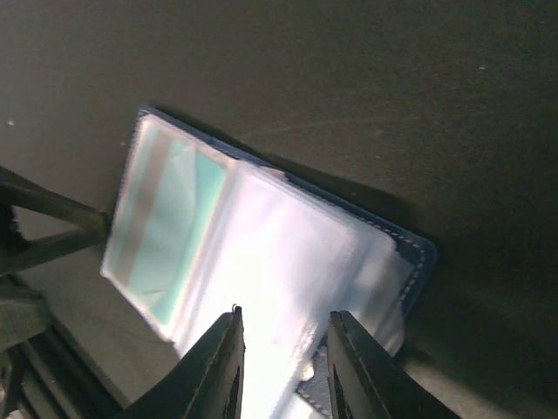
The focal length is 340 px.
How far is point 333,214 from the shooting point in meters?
0.110

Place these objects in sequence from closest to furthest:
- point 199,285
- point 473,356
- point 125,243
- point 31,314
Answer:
1. point 473,356
2. point 31,314
3. point 199,285
4. point 125,243

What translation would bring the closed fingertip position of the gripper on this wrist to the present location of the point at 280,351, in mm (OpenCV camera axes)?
(-1, 16, 23)

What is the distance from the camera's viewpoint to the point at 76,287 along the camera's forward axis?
227mm

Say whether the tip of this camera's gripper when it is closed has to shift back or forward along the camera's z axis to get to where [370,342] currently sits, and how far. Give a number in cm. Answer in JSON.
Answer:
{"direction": "back", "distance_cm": 2.3}

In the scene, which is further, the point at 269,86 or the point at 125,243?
the point at 125,243

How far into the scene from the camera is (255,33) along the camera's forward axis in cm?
14.5

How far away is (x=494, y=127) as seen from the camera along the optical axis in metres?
0.099

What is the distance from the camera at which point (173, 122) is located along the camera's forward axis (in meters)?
0.167

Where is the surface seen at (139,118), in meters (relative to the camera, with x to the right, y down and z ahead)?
(-0.076, -0.051, 0.188)

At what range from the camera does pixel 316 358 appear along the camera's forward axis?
0.115 m

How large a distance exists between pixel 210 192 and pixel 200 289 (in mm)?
43

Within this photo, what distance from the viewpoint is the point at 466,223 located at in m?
0.103

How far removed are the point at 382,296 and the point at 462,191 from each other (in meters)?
0.040

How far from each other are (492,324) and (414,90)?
76mm

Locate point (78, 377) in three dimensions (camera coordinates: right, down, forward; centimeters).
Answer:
(-13.3, 11.3, 22.9)

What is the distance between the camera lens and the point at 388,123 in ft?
0.378

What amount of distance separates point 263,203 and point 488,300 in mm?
78

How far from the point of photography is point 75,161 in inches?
8.85

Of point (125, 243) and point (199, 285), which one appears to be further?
point (125, 243)

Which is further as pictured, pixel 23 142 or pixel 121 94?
pixel 23 142

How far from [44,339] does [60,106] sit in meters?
0.172

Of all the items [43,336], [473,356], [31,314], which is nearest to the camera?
[473,356]

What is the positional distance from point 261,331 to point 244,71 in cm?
10.8

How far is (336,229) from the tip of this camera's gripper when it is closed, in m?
0.034

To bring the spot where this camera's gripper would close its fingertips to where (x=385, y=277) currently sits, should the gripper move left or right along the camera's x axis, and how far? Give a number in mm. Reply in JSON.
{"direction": "right", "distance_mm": 31}

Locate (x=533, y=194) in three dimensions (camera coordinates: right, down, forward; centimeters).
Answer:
(7.2, -0.5, 9.4)
